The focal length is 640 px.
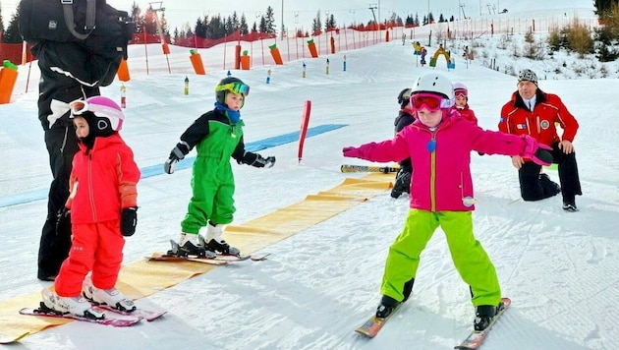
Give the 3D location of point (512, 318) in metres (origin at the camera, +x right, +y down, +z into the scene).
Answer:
(1.18, 0.83, 3.72)

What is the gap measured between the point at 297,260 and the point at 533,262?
1773mm

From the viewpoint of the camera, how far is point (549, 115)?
21.2 feet

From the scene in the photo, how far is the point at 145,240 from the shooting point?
18.8 ft

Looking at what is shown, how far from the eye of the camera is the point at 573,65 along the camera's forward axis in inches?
1555

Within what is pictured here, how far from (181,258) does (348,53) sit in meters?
29.3

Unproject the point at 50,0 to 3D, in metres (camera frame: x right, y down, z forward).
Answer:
(-1.73, -1.16, 4.27)

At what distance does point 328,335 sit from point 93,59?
8.30 feet

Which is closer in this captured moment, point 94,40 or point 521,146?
point 521,146

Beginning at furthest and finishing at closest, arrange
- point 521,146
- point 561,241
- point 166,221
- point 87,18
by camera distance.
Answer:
point 166,221, point 561,241, point 87,18, point 521,146

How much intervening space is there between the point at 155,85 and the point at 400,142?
58.4ft

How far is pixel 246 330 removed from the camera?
3.62 metres

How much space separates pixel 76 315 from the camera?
366 centimetres

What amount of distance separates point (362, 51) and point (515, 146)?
3148 cm

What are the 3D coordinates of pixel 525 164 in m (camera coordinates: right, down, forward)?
(2.30, -0.11, 6.82)

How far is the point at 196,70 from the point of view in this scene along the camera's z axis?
77.6 feet

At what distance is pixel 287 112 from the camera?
17.1 meters

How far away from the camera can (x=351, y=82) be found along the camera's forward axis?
84.4ft

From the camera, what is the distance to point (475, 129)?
3629mm

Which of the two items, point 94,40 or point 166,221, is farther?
point 166,221

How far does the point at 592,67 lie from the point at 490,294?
39.0m

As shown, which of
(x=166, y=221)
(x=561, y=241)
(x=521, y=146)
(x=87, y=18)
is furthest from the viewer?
(x=166, y=221)
